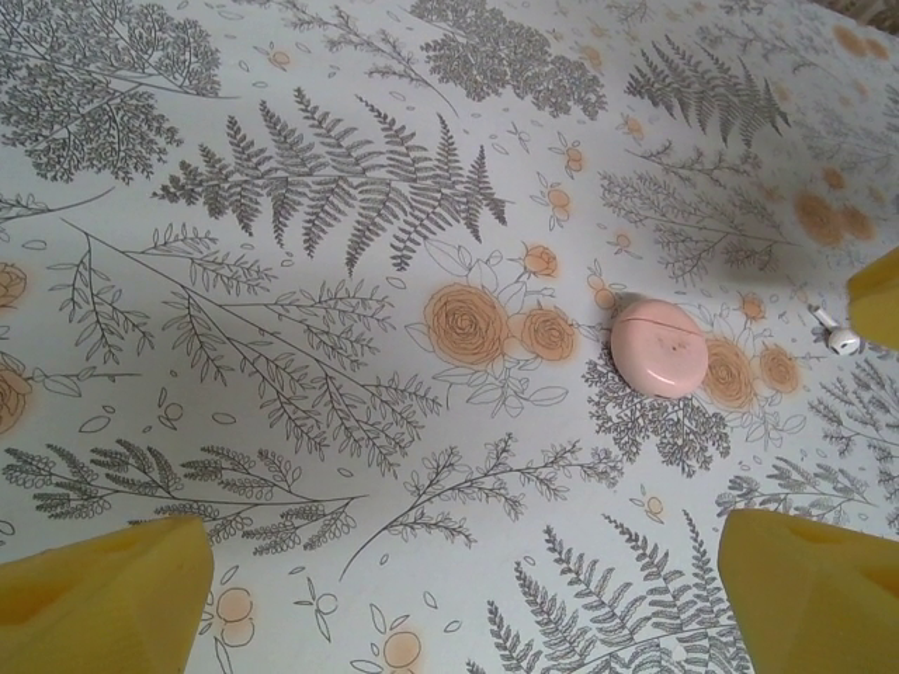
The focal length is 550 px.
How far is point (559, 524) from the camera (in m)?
0.224
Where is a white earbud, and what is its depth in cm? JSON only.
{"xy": [844, 343], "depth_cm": 32.2}
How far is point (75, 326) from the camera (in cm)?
18.9
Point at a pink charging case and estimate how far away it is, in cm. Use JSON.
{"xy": [660, 351], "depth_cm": 25.2}
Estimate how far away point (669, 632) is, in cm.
22.3
